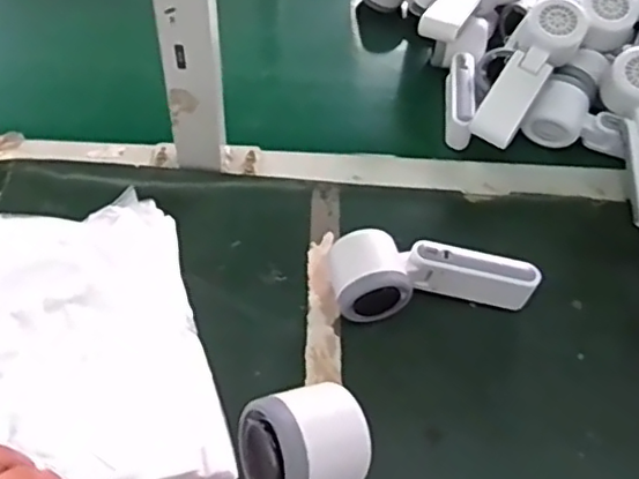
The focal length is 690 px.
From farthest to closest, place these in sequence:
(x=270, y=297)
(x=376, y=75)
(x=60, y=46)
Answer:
(x=60, y=46), (x=376, y=75), (x=270, y=297)

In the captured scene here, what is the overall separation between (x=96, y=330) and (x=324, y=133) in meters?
0.315

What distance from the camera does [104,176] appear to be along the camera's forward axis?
0.605 metres

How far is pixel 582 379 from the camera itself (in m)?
0.548

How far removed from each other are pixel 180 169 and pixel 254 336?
17.8 cm

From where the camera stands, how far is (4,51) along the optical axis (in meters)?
1.724

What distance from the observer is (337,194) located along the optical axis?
0.626 metres

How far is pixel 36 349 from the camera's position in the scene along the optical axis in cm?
47.4

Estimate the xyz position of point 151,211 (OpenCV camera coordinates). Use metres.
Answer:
(-0.134, -0.023, 0.547)

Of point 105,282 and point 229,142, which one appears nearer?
point 105,282

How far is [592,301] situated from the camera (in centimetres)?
59.0

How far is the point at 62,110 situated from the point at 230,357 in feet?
4.786

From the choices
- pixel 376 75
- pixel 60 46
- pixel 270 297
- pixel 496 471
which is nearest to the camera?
pixel 496 471

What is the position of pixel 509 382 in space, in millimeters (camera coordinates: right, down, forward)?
(147, 110, 546)

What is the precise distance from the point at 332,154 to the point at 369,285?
0.607ft

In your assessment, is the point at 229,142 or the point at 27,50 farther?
the point at 27,50

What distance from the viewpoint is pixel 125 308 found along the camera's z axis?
502 millimetres

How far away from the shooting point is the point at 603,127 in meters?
0.650

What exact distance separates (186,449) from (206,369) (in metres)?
0.061

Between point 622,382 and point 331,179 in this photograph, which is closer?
point 622,382

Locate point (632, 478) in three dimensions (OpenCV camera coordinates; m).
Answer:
(0.220, 0.166, 0.499)

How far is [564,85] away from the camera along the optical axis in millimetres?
652

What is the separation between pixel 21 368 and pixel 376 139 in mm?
402
